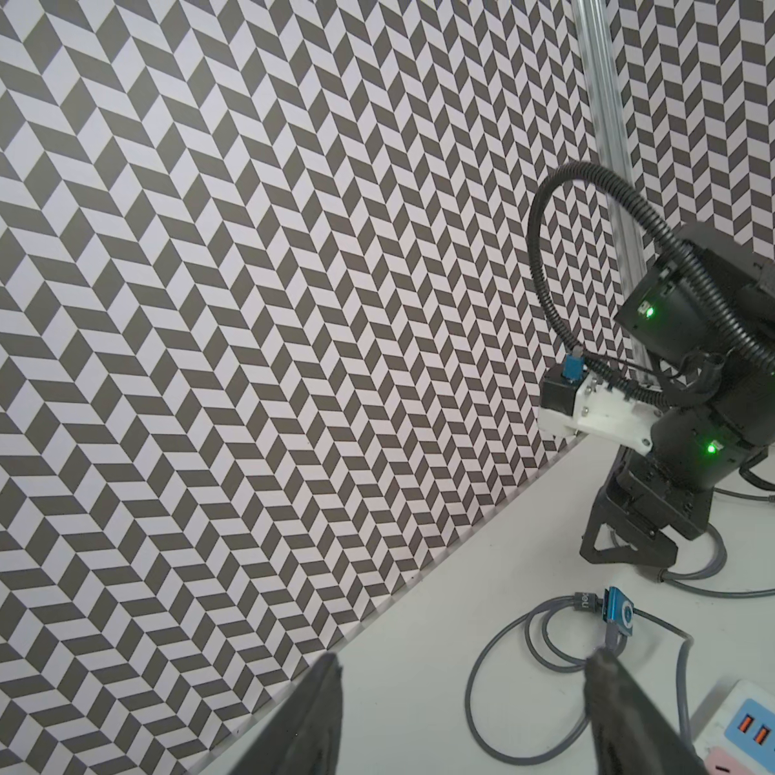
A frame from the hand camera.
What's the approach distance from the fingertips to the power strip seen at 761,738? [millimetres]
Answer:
About 112 millimetres.
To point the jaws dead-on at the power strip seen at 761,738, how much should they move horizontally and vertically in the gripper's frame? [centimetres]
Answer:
21.9 centimetres right, 23.4 centimetres down.
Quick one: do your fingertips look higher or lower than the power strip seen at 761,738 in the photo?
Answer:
Higher.
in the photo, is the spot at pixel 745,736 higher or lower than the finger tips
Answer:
Lower.
